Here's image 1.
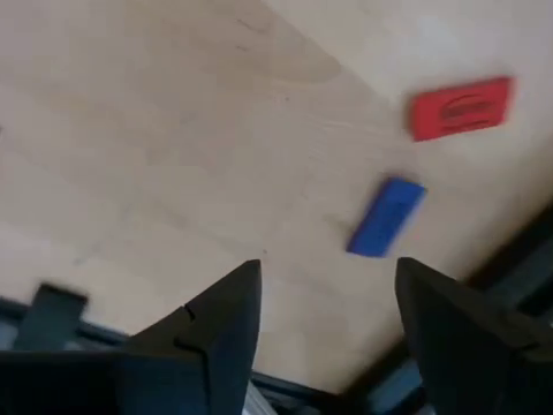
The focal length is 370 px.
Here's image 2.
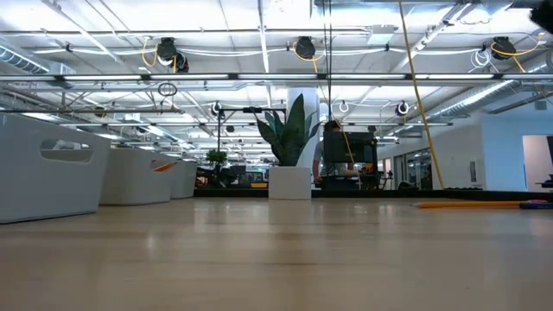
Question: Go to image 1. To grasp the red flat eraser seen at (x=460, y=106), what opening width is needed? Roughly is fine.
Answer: 23 millimetres.

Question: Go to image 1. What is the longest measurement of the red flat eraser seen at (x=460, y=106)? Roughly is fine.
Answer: 51 millimetres.

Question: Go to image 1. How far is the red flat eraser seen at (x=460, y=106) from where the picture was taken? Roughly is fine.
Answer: 173 millimetres.

